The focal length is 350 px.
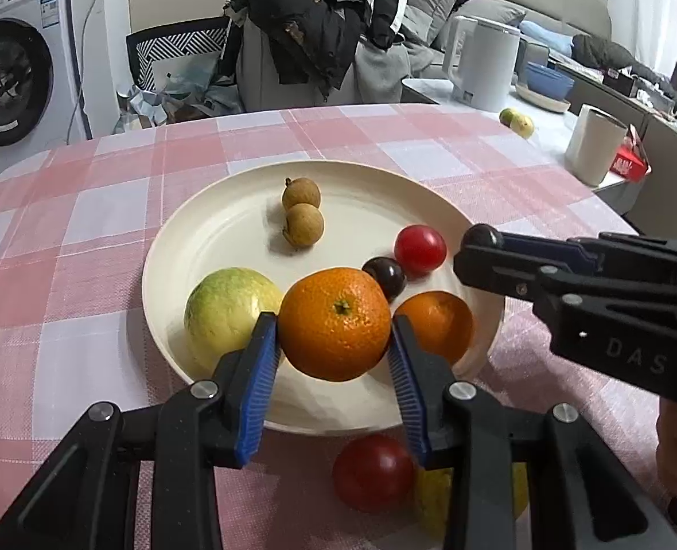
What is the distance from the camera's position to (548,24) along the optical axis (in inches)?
83.46

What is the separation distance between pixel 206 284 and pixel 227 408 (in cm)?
9.8

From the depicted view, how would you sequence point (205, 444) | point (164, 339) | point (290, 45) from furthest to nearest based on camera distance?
1. point (290, 45)
2. point (164, 339)
3. point (205, 444)

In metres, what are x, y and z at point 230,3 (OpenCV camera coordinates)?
(-0.407, -0.998, 0.983)

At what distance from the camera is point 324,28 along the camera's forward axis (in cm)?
99.8

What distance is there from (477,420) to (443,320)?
0.385 ft

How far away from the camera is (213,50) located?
5.580 ft

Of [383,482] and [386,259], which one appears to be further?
[386,259]

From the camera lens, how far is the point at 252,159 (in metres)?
0.359

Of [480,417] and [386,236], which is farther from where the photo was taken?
[386,236]

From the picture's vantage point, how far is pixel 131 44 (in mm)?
1408

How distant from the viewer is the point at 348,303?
0.373ft

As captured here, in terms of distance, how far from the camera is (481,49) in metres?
0.824

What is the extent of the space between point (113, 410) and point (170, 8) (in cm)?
226.8

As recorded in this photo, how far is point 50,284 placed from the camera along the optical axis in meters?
0.212

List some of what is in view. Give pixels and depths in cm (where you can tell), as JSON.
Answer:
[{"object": "washing machine", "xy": [4, 84]}, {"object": "cream plate", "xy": [228, 228], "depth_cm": 26.3}, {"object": "yellow-green fruit", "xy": [228, 311], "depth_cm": 15.6}, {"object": "yellow fruit", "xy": [431, 497], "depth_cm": 12.2}, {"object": "small dark fruit", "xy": [385, 276]}, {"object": "red tomato", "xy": [420, 250], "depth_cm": 23.8}]

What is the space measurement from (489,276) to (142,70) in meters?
2.230

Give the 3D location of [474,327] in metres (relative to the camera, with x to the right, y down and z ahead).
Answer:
(0.078, 0.032, 0.192)
